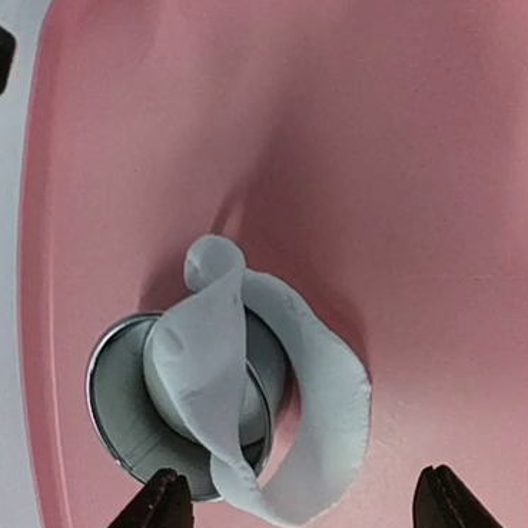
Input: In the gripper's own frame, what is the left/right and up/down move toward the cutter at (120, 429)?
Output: The alignment correction needed for the cutter at (120, 429) in the tool frame is 62 mm to the left and 31 mm down.
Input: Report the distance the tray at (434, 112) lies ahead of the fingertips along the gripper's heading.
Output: About 87 mm, forward only.
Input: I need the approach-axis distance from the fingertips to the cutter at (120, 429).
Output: The cutter at (120, 429): 40 mm.
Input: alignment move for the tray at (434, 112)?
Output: Go 37 mm to the right and 58 mm up.
